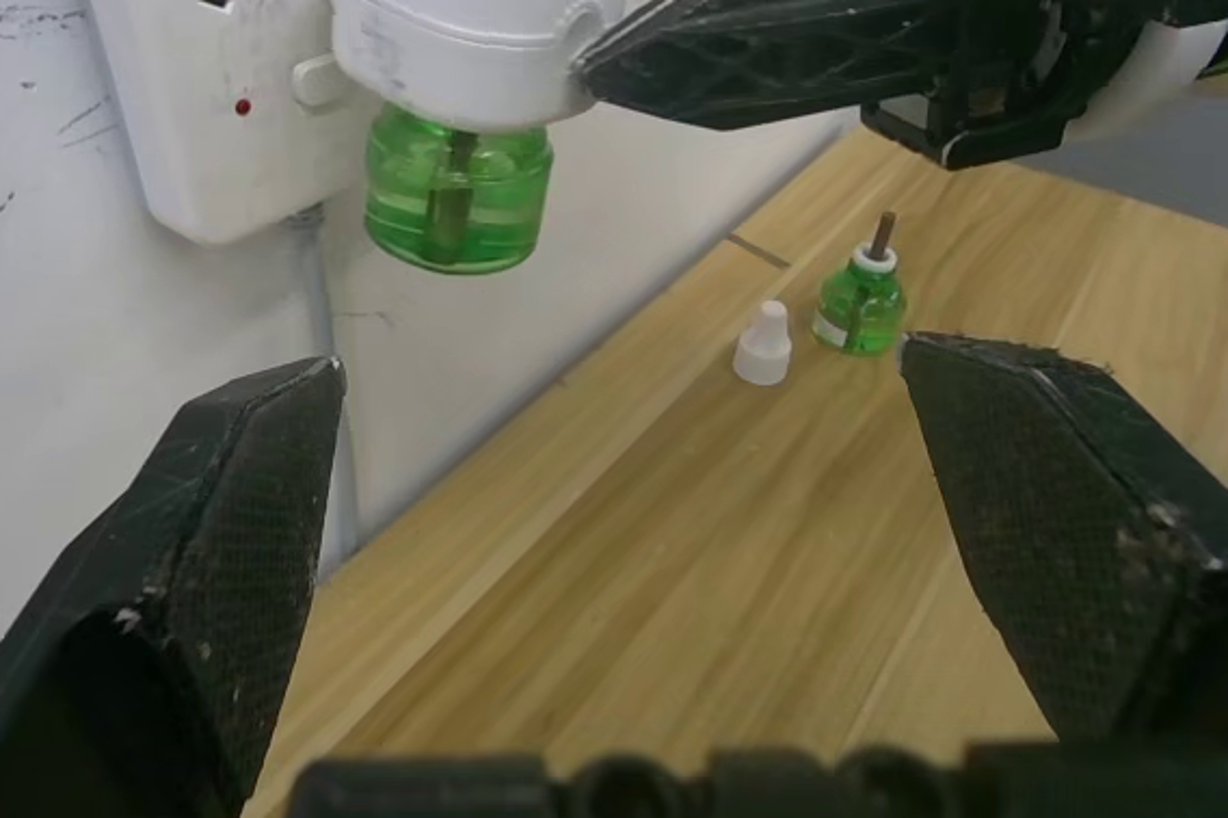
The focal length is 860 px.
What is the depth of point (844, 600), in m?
0.329
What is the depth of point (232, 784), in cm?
6.9
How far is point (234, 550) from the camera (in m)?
0.071
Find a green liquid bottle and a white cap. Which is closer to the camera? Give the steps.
Green liquid bottle: pixel (455, 193), depth ≈ 18.3 cm
White cap: pixel (762, 345), depth ≈ 42.6 cm
Depths: 18.3 < 42.6
Closer: green liquid bottle
